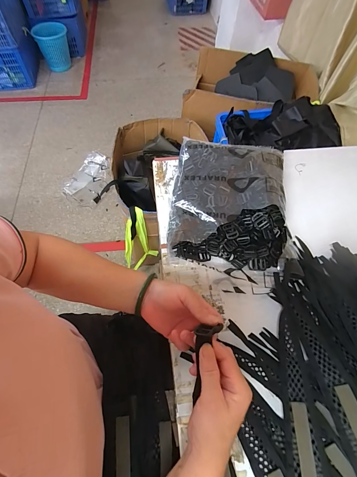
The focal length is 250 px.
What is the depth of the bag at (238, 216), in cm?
57.5
